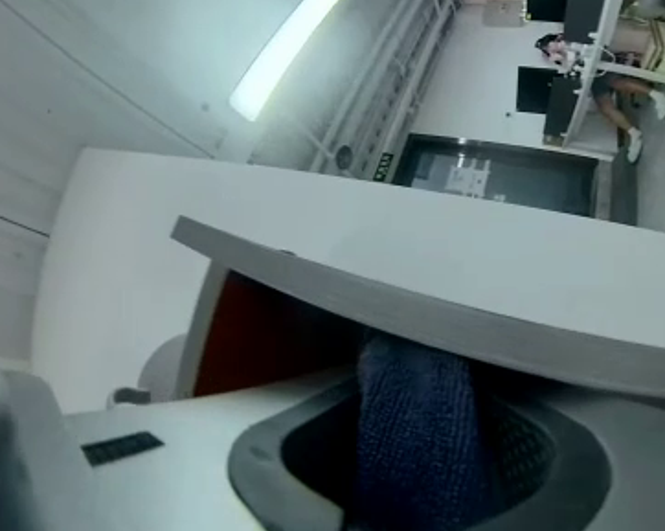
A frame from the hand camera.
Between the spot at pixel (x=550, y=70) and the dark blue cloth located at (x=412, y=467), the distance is 9.5 ft.
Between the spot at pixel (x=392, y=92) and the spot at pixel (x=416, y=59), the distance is 2.4 ft.
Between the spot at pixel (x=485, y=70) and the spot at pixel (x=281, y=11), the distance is 9.3 ft.
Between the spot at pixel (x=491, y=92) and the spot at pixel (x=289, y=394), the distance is 13.1 ft.
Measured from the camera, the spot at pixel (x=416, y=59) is 10.0 ft away.
